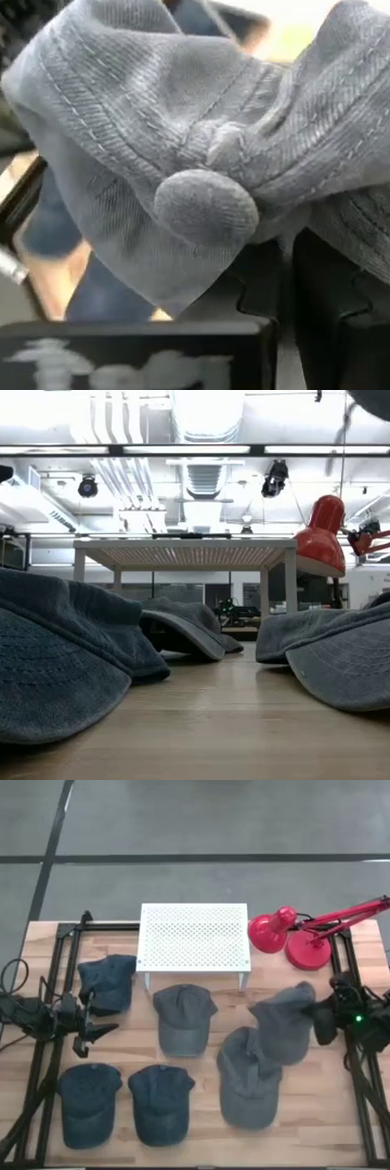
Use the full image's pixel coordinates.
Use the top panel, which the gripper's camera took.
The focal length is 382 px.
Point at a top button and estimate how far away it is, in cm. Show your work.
Pixel: (206, 203)
Edge pixels: (153, 207), (256, 209)
Span in pixels = √((256 − 153)² + (209 − 207)²) = 103 px
Real span ≈ 2.3 cm
Distance from the camera = focal length × real span / span in pixels = 382 × 2.3 / 103 = 8.5 cm
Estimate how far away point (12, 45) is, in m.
0.458
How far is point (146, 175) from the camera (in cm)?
8.8
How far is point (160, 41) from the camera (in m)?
0.089
